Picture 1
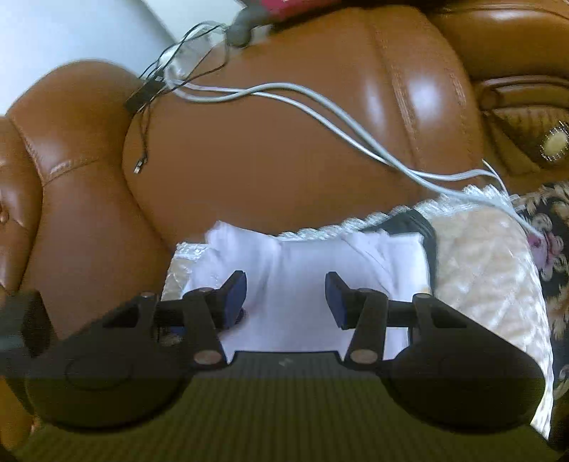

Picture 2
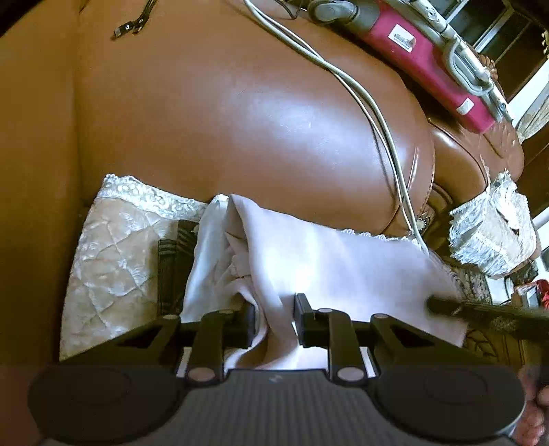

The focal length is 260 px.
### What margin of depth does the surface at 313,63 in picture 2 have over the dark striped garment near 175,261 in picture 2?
1.9 in

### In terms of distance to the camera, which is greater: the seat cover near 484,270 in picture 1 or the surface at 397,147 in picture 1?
the surface at 397,147 in picture 1

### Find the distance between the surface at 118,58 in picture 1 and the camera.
32.8 in

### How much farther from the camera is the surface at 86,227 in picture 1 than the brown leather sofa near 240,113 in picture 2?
4.7 in

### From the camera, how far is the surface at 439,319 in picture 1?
2.9 in

